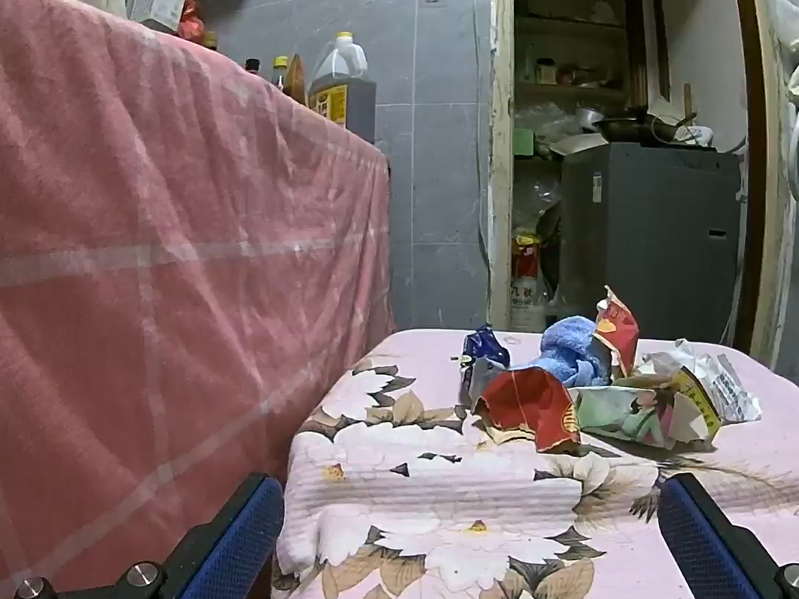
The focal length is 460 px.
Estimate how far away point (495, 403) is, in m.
0.301
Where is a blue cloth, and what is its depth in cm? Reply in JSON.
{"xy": [569, 349], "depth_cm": 34.7}
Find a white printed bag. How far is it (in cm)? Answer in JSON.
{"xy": [725, 386], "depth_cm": 31.2}
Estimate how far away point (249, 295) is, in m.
0.277
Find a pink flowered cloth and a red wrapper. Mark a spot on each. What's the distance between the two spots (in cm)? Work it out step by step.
Pink flowered cloth: at (465, 591), depth ≈ 18.2 cm
Red wrapper: at (528, 416), depth ≈ 30.2 cm
Difference across the image ≈ 7.5 cm
Depth difference = 30.2 − 18.2 = 12.0 cm
Distance = √(difference across the image² + depth difference²) = √(7.5² + 12.0²) = 14.2 cm
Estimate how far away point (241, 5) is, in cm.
73.9
